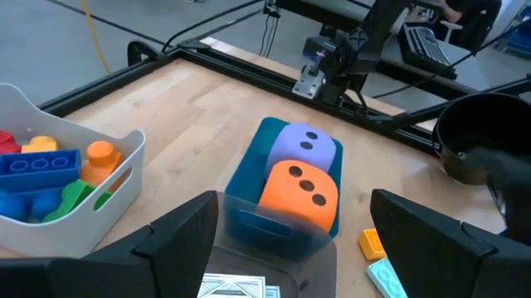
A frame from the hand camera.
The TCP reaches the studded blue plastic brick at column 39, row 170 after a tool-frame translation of 9.3 in left, 2.0 in down and 5.7 in forward.
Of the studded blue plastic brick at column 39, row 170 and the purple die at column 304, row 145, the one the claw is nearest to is the purple die.
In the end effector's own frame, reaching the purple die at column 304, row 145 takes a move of 1.5 in right, 2.2 in down and 9.3 in forward.
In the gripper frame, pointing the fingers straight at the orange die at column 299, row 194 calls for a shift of 0.9 in right and 3.3 in down.
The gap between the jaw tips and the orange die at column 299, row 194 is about 7.0 in.
